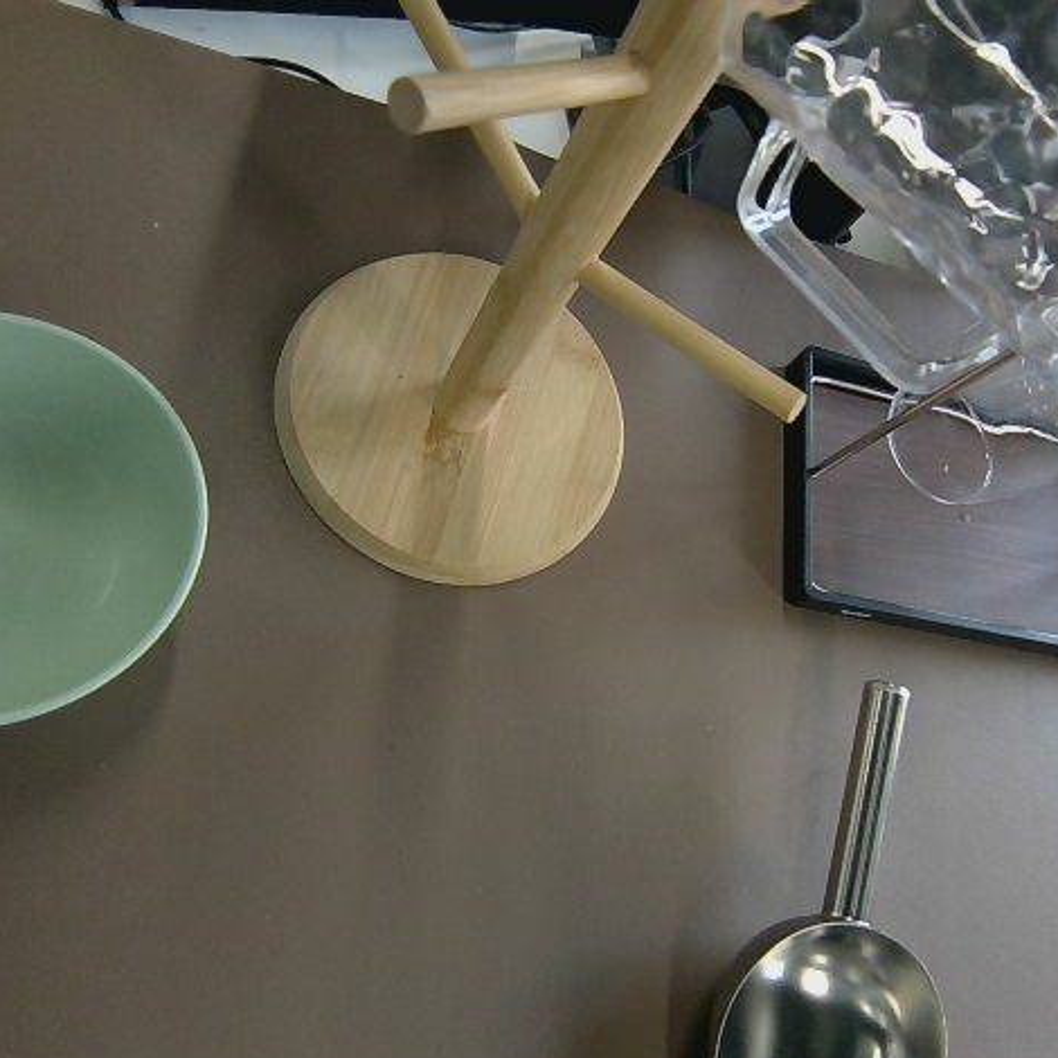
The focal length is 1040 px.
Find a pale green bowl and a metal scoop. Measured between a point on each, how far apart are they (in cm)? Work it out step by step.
Pale green bowl: pixel (46, 473), depth ≈ 36.1 cm
Metal scoop: pixel (829, 1000), depth ≈ 40.4 cm
Offset across the image ≈ 34.6 cm
Depth offset = 40.4 - 36.1 = 4.3 cm
Distance = √(offset across the image² + depth offset²) = √(34.6² + 4.3²) = 34.9 cm
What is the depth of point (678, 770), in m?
0.438
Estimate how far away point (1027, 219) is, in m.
0.195
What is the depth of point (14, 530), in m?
0.359
